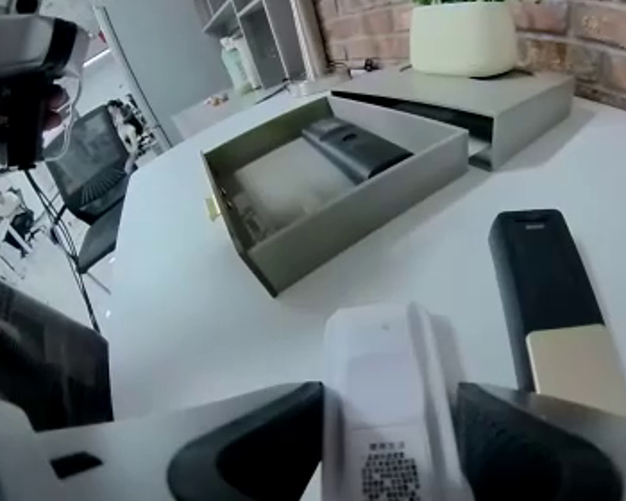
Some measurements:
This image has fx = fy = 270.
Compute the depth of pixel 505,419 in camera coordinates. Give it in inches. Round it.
2 in

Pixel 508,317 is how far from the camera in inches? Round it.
4 in

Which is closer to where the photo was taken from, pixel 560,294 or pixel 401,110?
pixel 560,294

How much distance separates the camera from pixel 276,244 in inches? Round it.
6 in

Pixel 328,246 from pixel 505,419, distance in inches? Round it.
5 in

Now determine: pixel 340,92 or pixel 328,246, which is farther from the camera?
pixel 340,92

